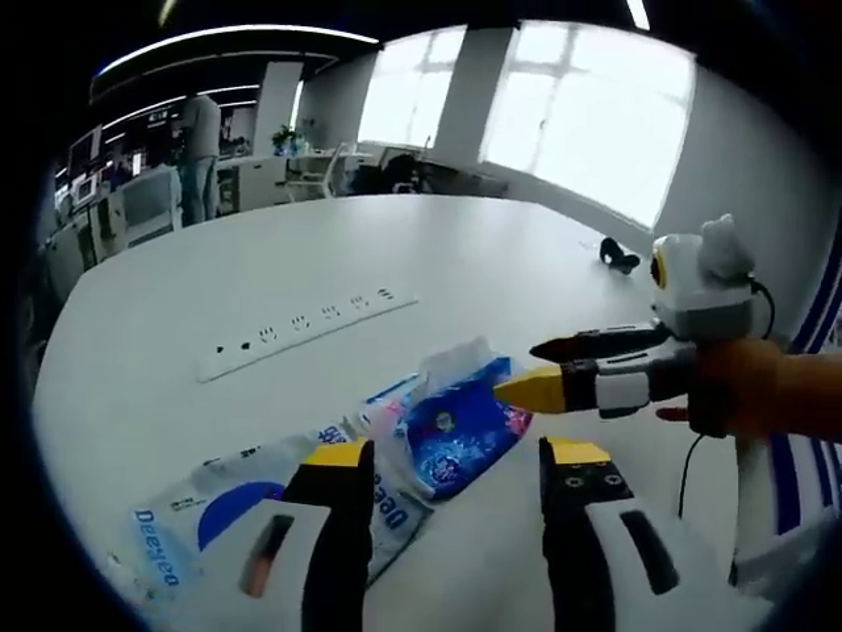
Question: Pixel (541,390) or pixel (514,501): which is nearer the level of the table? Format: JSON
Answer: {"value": "pixel (514,501)"}

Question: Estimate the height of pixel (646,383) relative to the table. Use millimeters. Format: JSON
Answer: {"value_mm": 133}

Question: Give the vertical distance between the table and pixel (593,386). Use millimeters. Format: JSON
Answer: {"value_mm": 120}

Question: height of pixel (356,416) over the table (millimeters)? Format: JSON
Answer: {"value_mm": 0}

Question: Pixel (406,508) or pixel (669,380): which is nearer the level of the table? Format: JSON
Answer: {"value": "pixel (406,508)"}

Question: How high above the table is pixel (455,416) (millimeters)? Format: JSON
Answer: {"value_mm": 20}

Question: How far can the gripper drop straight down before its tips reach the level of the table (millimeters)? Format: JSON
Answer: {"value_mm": 90}

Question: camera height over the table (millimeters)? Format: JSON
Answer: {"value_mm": 202}

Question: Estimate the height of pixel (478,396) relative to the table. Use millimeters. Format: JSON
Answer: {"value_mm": 22}

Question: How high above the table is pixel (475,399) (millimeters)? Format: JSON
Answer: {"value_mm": 21}

